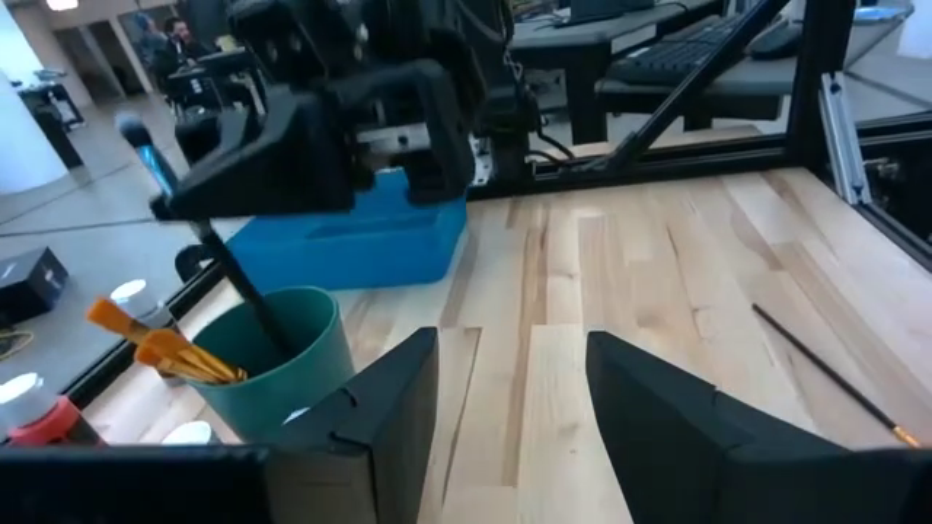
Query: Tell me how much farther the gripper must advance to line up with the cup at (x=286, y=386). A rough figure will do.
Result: Still 10 centimetres.
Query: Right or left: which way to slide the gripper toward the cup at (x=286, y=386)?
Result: Left for the cup at (x=286, y=386).
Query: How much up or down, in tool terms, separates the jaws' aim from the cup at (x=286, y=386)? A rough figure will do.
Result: Go 8 centimetres down.
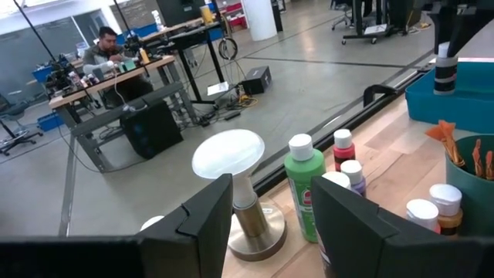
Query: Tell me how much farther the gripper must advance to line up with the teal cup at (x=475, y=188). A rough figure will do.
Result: Still 12 centimetres.
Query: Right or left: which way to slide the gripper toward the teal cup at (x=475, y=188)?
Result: Right for the teal cup at (x=475, y=188).
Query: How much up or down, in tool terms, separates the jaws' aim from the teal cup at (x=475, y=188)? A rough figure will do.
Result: Go 7 centimetres down.
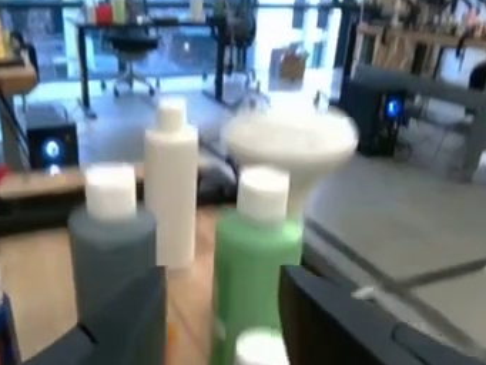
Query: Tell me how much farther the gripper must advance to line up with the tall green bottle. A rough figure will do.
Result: Still 13 centimetres.
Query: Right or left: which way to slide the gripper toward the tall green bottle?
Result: Right for the tall green bottle.
